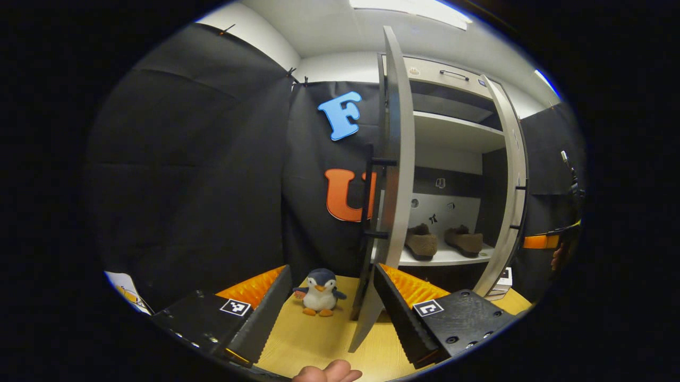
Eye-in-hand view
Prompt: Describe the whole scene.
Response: A cabinet with its doors open stands on a light wooden surface, with a pair of brown shoes on a shelf inside. To its left, a penguin plush sits in front of a black backdrop that has a blue letter F and an orange letter U on it. Two gripper fingers with orange parts reach in from the lower edges, and the fingertips of a hand show at the bottom.

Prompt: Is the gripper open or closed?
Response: It is open.

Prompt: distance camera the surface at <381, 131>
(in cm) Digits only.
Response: 46.5

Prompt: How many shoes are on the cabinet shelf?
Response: Two shoes.

